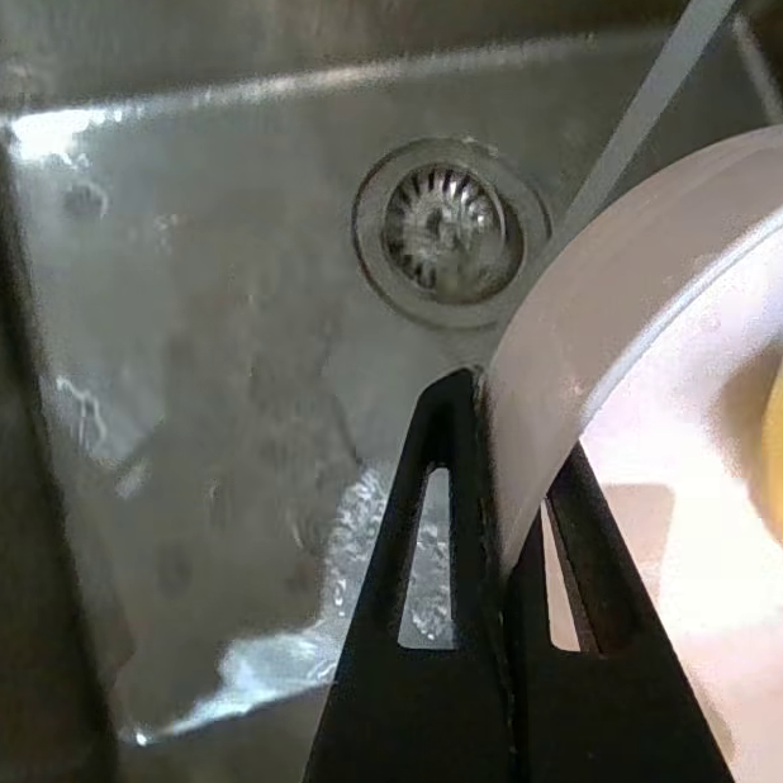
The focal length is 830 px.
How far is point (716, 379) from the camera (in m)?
0.157
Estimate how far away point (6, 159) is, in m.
0.421
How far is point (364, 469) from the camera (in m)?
0.429
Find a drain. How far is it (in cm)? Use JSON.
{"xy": [450, 222], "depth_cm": 46.4}
